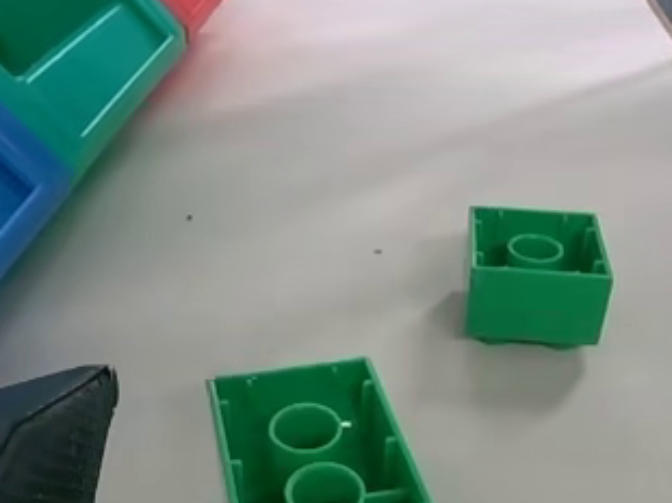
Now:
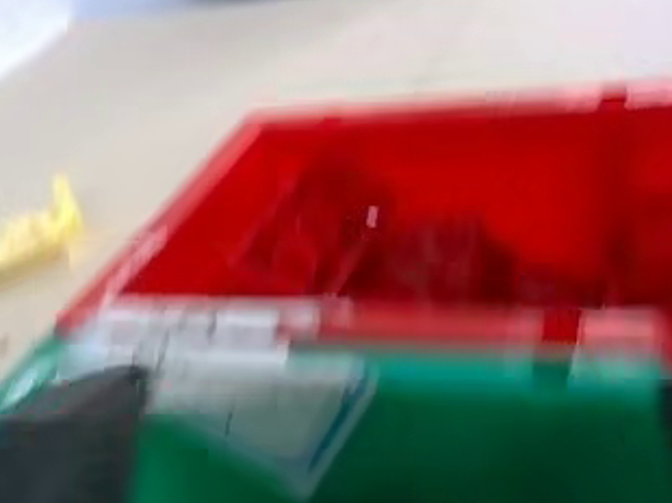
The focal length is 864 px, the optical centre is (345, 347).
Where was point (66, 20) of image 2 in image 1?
out of view
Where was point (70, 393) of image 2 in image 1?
on the gripper
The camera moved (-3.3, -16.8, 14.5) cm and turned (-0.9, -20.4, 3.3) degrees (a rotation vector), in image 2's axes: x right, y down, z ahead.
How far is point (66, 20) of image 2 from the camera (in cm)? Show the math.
Match in image 1: out of view, so can't triangulate
Depth by eye ~ 77.4 cm
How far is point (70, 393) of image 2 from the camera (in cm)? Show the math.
Match in image 1: it moves with the camera, so can't triangulate
Depth by eye ~ 8.9 cm
